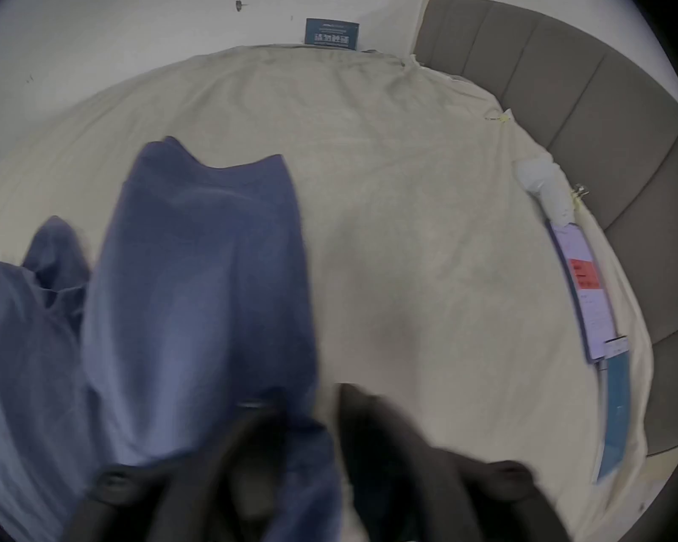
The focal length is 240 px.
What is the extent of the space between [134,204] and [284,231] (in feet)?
0.428

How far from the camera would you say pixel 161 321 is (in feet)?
0.377

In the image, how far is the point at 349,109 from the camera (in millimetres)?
257

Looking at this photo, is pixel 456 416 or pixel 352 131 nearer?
pixel 456 416

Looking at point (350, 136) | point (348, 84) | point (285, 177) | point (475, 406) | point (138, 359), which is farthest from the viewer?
point (348, 84)

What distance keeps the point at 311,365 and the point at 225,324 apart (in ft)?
0.173

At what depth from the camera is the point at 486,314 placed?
0.154 metres

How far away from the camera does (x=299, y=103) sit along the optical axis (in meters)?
0.253

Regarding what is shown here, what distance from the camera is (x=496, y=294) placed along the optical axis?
0.163 metres

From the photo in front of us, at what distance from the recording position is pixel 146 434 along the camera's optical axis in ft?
0.269

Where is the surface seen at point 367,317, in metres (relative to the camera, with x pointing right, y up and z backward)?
(0.017, -0.027, -0.139)

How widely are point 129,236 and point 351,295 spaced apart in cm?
16.4

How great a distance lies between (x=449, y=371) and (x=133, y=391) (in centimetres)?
18.8

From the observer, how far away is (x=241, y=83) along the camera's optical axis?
28.5 centimetres

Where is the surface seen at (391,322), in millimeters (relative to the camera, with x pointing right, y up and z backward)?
(31, -30, -140)

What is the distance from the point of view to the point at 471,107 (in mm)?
344

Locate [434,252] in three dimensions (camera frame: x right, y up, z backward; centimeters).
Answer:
(7.1, 1.4, -17.0)

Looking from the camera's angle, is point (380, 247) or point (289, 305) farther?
point (380, 247)

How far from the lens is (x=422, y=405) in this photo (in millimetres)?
119

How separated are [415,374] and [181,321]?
0.458 feet

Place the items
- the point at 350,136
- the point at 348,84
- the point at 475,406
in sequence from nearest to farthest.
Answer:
1. the point at 475,406
2. the point at 350,136
3. the point at 348,84

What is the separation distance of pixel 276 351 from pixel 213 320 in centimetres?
4.0

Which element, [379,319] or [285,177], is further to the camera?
[285,177]
